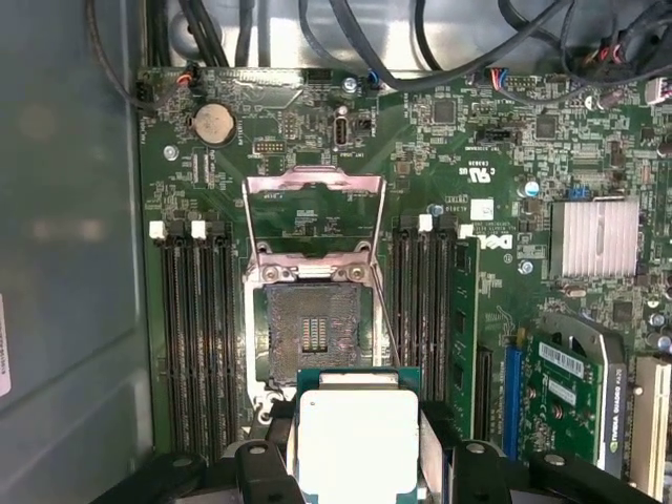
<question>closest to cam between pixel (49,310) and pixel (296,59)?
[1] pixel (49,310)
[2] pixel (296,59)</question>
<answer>[1]</answer>
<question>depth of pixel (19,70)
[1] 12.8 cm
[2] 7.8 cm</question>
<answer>[1]</answer>
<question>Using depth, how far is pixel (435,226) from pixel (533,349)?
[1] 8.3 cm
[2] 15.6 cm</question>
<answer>[1]</answer>
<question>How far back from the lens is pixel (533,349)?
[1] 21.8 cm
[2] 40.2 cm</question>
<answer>[1]</answer>
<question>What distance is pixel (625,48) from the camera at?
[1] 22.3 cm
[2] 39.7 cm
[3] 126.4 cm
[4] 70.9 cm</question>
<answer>[1]</answer>
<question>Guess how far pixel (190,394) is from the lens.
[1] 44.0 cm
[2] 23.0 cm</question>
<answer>[2]</answer>
